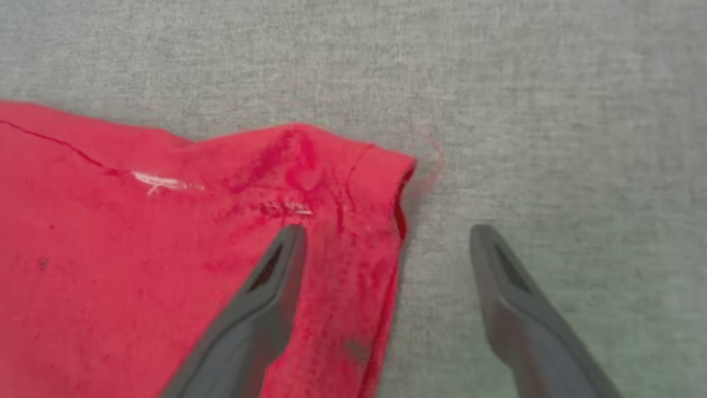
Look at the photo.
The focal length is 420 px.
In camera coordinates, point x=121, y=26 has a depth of 0.162 m.
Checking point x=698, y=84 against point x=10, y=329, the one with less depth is point x=698, y=84.
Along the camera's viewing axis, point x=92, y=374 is 0.129 m out.
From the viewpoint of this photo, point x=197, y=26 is 0.152 m away.
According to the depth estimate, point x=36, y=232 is 0.147 m from the camera.
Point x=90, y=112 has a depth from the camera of 0.155 m.
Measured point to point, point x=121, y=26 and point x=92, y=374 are 0.125 m apart.
